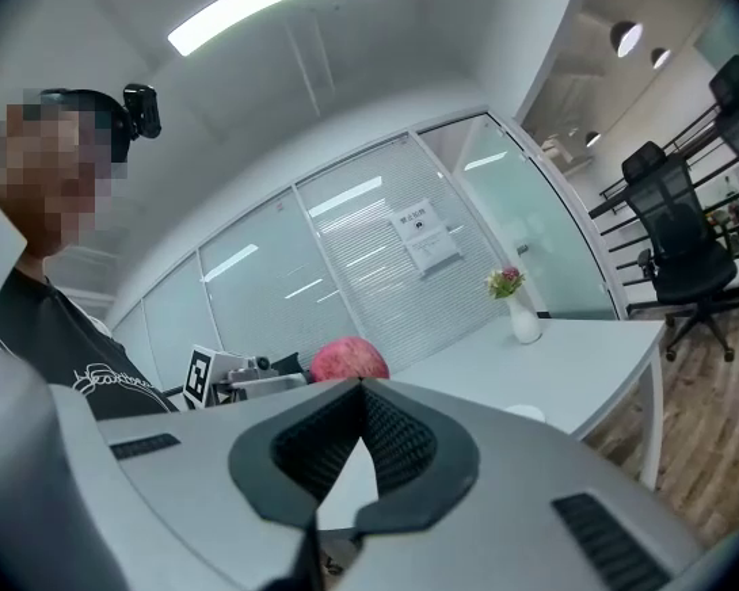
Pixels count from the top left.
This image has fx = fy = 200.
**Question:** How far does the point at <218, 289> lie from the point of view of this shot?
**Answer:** Maybe 148 centimeters.

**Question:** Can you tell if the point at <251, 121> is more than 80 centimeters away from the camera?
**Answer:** yes

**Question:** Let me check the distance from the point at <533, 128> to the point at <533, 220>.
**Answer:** About 222 centimeters.

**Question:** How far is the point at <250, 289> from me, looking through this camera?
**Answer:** Estimated at 145 centimeters.

